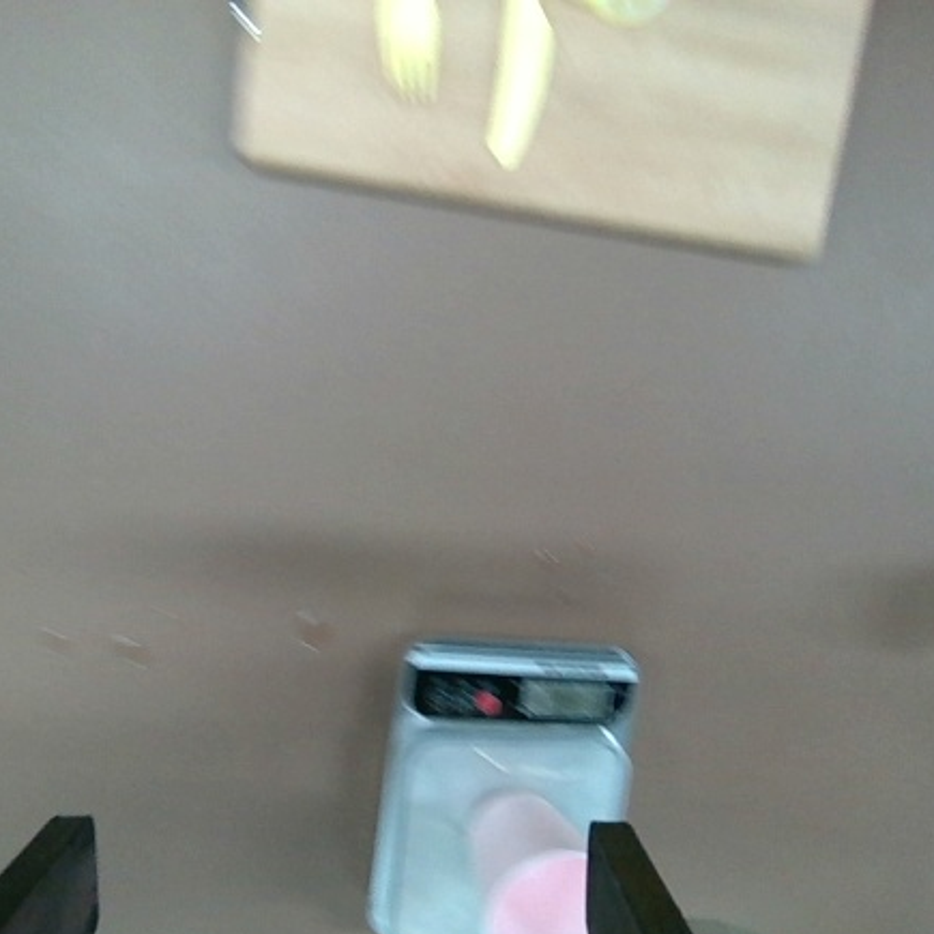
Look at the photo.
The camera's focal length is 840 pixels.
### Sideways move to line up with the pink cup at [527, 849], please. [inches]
right 3.1 inches

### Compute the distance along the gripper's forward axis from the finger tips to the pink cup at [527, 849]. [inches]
10.4 inches

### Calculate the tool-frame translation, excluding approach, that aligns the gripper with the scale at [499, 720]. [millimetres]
right 71 millimetres / down 86 millimetres

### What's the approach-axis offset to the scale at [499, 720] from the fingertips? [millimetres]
335 millimetres

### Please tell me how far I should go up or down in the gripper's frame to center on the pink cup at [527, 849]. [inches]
down 5.2 inches

